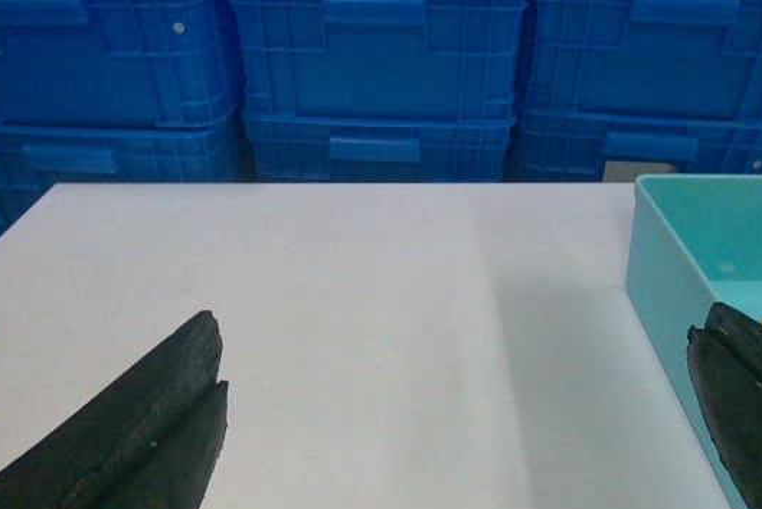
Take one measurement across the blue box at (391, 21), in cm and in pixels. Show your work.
Real size ~ 29.0 cm
Edges: (238, 16), (518, 26)
Size in pixels = sqrt((518 - 238)**2 + (26 - 16)**2) = 280 px
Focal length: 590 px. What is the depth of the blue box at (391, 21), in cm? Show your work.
Depth = focal length * real size / size in pixels = 590 * 29.0 / 280 = 61.1 cm
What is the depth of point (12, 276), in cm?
49.9
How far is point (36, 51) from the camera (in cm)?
57.9
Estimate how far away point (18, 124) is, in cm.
62.7
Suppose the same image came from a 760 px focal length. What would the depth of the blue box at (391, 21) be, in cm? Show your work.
Depth = focal length * real size / size in pixels = 760 * 29.0 / 280 = 78.7 cm
